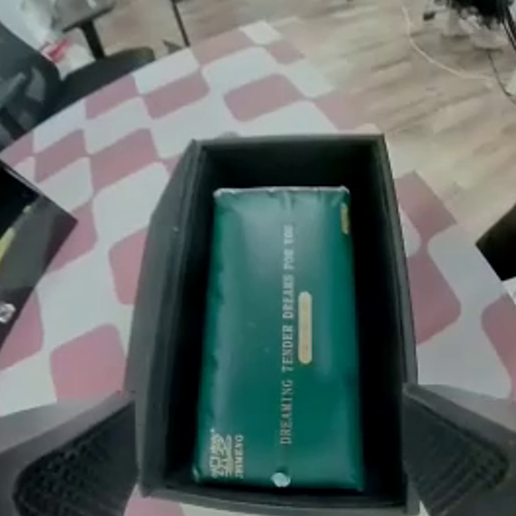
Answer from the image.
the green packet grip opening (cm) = 7.3
